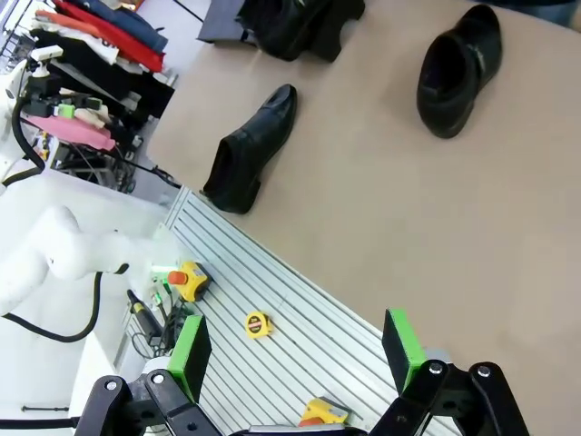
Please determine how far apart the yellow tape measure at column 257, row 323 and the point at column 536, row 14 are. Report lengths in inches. Roughly 34.5 inches.
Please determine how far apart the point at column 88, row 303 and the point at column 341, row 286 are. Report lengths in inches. Roughly 80.6 inches.
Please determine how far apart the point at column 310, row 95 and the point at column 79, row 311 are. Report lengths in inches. Roughly 82.1 inches.
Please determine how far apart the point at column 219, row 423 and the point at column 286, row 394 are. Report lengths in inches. Roughly 9.9 inches.
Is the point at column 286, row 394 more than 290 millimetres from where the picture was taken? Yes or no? Yes
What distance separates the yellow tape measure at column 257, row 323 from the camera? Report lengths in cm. It's roughly 71.0 centimetres from the lens.
